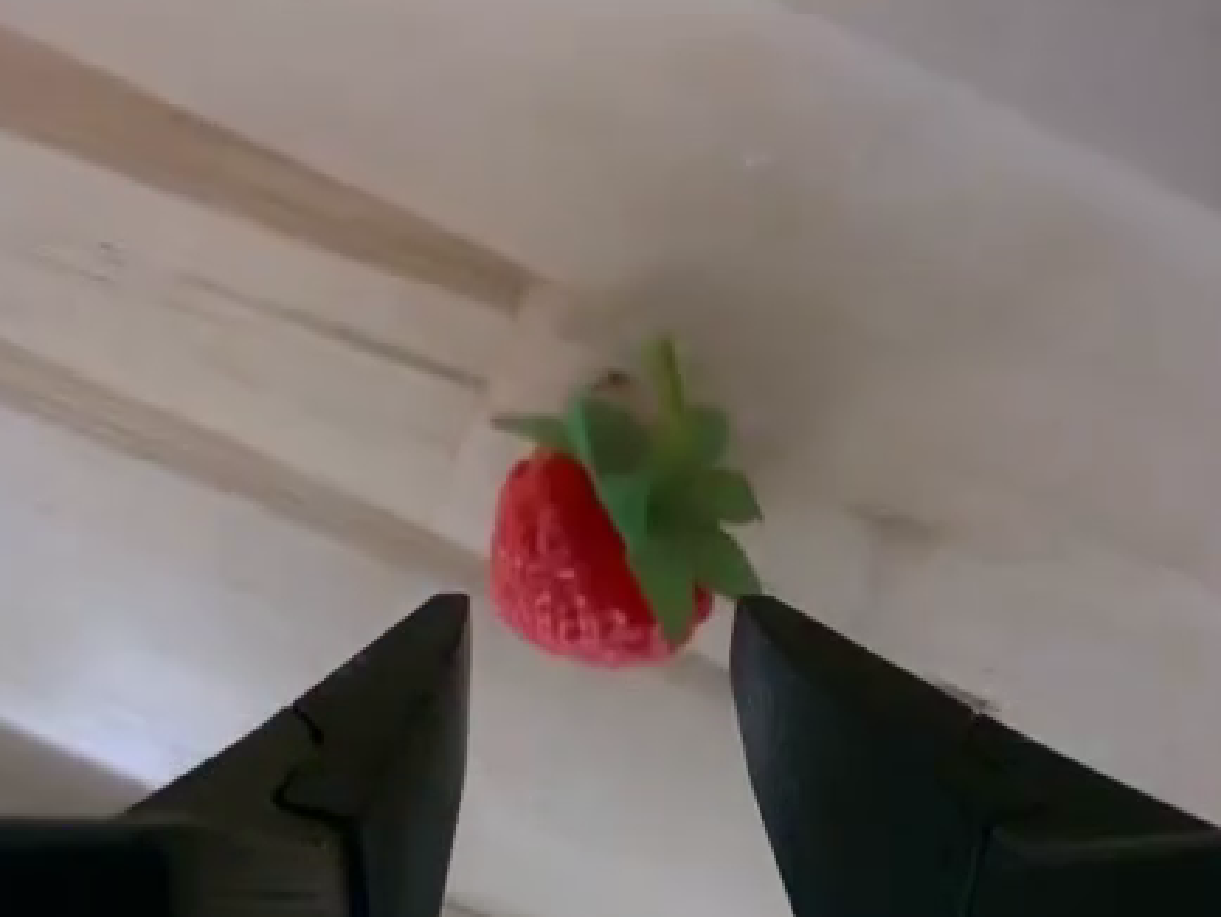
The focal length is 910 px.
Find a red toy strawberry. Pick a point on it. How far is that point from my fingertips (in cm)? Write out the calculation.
Where the fingertips would meet: at (620, 643), depth ≈ 11.0 cm
Red toy strawberry: at (620, 502), depth ≈ 12.3 cm
Ahead = object depth - fingertip depth = 12.3 - 11.0 = 1.3 cm
Right of the fingertips ≈ 0.1 cm
Down from the fingertips ≈ -1.7 cm
Distance = √(ahead² + right² + down²) = √(1.3² + 0.1² + (-1.7)²) = 2.1 cm
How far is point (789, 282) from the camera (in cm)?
12.2
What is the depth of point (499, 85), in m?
0.12
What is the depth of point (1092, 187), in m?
0.11
